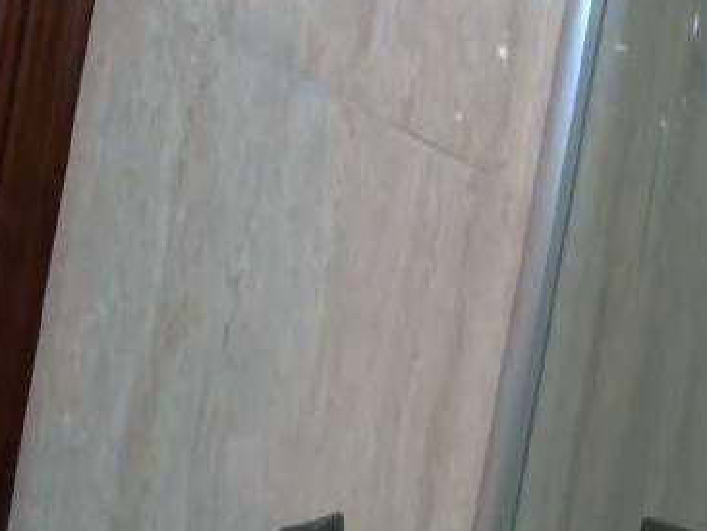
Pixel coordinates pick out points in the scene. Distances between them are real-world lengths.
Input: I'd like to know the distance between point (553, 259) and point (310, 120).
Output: 30.0 cm.
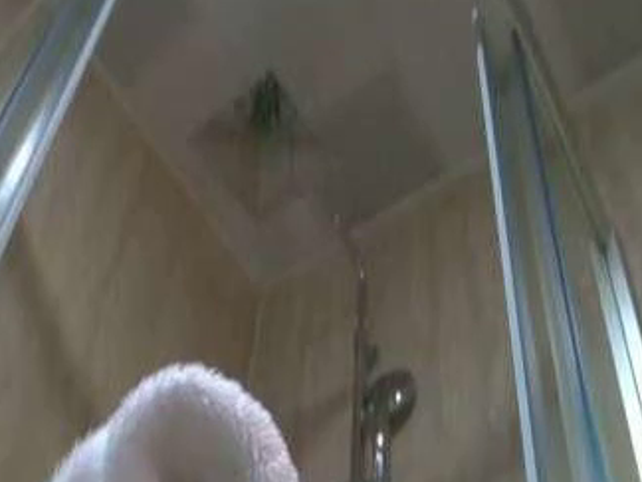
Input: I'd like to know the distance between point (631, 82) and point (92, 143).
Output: 111.8 cm.
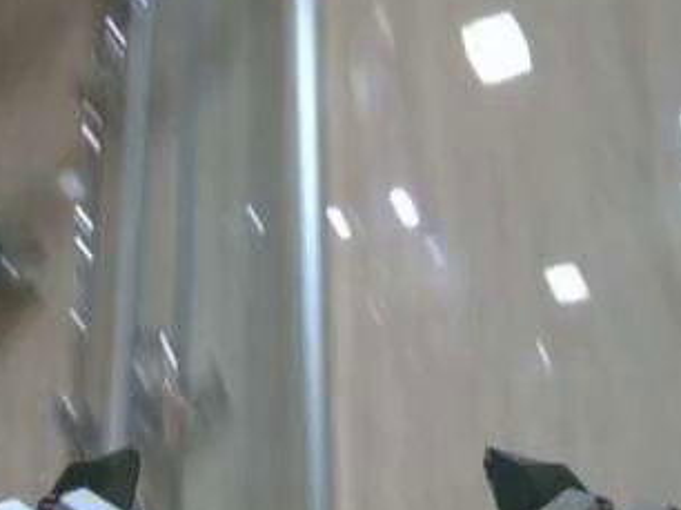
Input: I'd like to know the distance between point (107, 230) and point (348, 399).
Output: 46.4 cm.
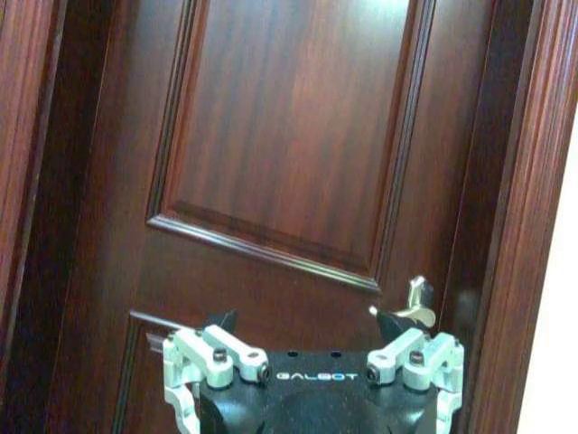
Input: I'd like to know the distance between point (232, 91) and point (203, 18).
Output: 10.4 cm.
